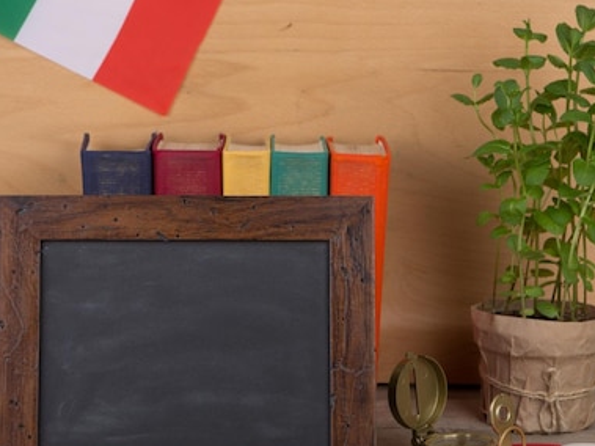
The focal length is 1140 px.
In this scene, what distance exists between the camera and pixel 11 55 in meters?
1.27

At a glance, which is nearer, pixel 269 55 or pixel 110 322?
pixel 110 322

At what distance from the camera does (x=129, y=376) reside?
3.04ft

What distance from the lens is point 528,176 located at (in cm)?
110

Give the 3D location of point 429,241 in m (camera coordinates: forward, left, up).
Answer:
(1.31, -0.15, -0.02)

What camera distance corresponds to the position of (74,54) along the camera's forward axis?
1270 mm

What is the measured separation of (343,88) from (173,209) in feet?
1.31

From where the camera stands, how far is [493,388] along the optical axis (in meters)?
1.14

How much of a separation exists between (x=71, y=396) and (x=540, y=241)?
0.58 m

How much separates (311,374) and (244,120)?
1.43 ft

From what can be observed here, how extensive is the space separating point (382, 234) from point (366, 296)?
280mm

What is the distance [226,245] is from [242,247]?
0.04 feet

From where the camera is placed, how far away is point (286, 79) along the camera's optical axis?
1.28 meters

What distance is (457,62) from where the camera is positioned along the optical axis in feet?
4.22

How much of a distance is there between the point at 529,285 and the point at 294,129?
0.31 meters

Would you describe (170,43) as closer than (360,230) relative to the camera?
No

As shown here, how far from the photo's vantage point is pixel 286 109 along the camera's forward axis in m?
1.29

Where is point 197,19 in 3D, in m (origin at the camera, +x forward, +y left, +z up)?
(1.28, 0.11, 0.23)

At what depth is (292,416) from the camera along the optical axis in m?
0.92

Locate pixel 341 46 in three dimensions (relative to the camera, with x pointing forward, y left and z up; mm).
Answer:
(1282, -49, 198)

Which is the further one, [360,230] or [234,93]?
[234,93]
